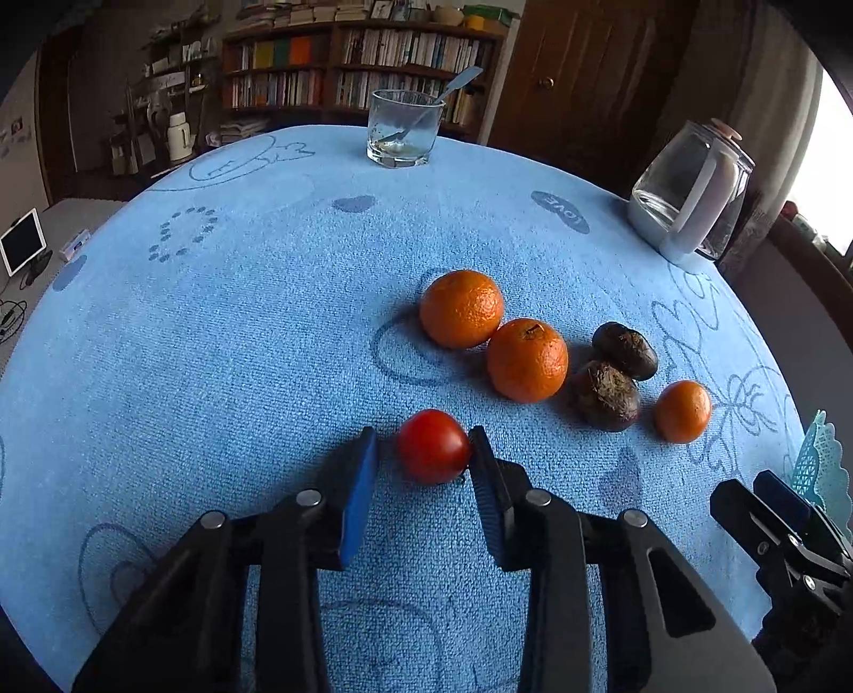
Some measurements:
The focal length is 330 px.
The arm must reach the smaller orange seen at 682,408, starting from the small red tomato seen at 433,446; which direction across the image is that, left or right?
Right.
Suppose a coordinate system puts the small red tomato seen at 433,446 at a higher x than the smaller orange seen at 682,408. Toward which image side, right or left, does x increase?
Left.
